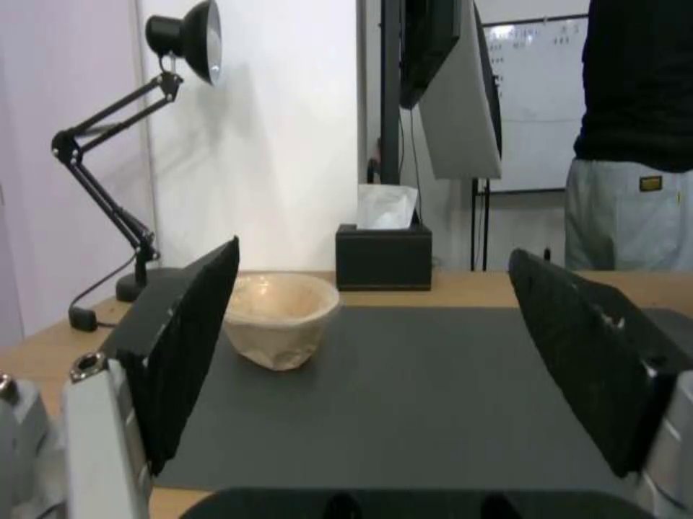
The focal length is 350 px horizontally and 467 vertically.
<question>Report the depth value at the spot at (315, 242).</question>
<answer>about 88.1 cm</answer>
<question>Please report the distance between the lens and the spot at (136, 200).</question>
<answer>about 89.0 cm</answer>
<question>Give me the direct distance from the spot at (42, 223) to the spot at (40, 99).</question>
<answer>about 23.4 cm</answer>
<question>Looking at this photo, is the spot at (146, 218) or the spot at (663, 342) farther from where the picture was taken?</question>
<answer>the spot at (146, 218)</answer>
<question>Who's closer to the camera, the spot at (40, 99) or the spot at (415, 438)?</question>
<answer>the spot at (415, 438)</answer>
<question>What distance is the spot at (42, 223) from the camera at?</question>
<answer>about 91.1 cm</answer>
